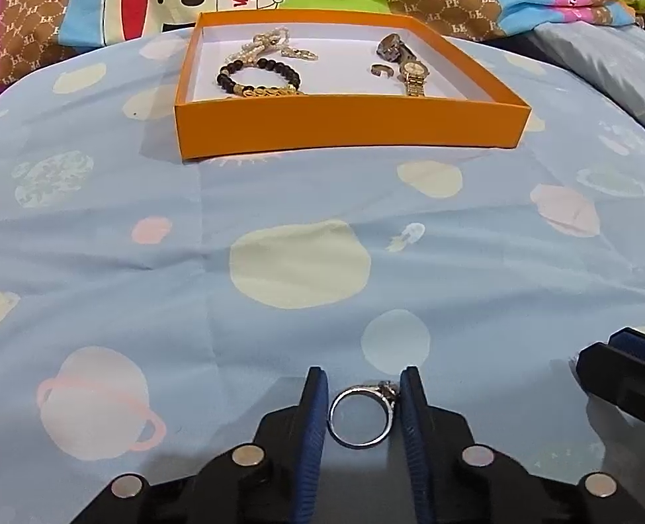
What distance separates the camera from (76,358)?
0.410 feet

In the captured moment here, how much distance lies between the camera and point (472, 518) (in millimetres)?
61

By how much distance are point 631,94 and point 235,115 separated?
1.363ft

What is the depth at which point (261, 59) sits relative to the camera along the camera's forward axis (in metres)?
0.29

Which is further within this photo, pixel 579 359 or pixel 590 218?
pixel 590 218

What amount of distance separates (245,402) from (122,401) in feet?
0.14

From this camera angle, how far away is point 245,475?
7.2 cm

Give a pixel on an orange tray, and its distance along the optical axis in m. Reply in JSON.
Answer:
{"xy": [349, 135], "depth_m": 0.210}

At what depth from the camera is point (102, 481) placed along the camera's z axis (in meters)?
0.10

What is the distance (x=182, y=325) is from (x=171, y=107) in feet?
0.55

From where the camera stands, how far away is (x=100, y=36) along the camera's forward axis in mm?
363

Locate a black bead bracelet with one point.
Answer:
(260, 75)

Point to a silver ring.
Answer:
[359,444]

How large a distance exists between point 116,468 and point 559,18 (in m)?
0.68

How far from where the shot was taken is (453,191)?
19.7 centimetres

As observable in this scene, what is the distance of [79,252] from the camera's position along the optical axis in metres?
0.16

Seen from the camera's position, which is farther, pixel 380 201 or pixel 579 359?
pixel 380 201

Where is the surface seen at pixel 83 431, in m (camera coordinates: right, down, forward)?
(-0.080, 0.054, 0.108)

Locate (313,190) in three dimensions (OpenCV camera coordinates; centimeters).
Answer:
(-0.4, -3.3, 18.9)

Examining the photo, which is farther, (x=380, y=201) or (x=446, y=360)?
(x=380, y=201)

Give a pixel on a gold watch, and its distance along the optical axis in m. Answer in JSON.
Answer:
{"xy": [413, 75], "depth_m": 0.281}
